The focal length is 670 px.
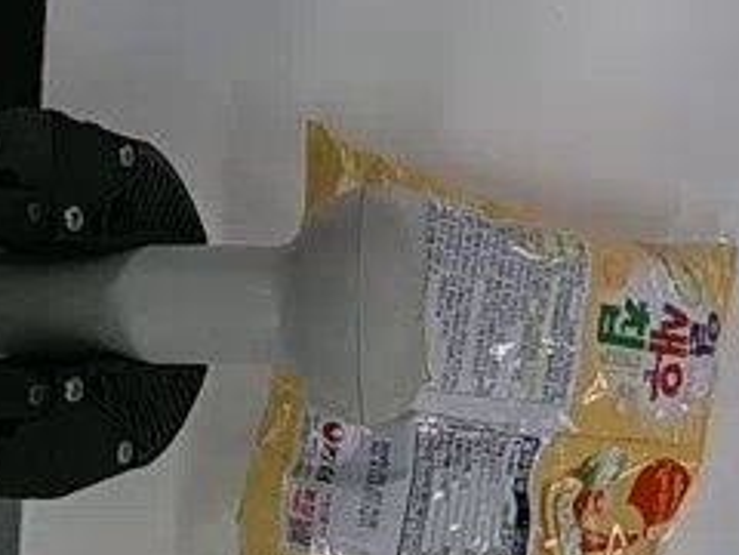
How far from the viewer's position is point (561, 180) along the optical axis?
34.5 cm

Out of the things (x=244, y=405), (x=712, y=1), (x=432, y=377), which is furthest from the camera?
(x=712, y=1)

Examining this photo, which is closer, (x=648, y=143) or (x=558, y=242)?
(x=558, y=242)

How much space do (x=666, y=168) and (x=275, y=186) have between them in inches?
8.69

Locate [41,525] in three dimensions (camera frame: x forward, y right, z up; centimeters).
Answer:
(27.9, -13.4, -10.2)

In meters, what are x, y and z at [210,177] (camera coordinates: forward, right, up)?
(0.288, -0.066, 0.042)

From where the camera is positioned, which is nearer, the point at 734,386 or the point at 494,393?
the point at 494,393

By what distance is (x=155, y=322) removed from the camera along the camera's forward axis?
18.7 cm

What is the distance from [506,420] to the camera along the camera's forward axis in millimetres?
281

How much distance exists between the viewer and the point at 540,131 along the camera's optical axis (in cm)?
33.9

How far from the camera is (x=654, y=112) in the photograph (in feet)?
1.185

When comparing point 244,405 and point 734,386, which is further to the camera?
point 734,386

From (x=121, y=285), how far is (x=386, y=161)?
0.396 ft

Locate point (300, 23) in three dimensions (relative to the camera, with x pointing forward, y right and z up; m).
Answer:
(0.294, -0.029, 0.110)

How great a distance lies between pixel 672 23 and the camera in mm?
360

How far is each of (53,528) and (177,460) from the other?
54 mm

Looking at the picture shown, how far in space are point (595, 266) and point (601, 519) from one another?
12.7cm

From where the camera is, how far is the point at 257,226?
0.296m

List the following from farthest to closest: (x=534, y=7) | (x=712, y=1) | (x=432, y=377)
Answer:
(x=712, y=1) → (x=534, y=7) → (x=432, y=377)

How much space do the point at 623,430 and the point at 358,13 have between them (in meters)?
0.223

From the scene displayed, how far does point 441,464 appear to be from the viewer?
0.887 feet

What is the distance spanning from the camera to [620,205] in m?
0.359

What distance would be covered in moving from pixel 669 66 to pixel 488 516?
0.856 ft
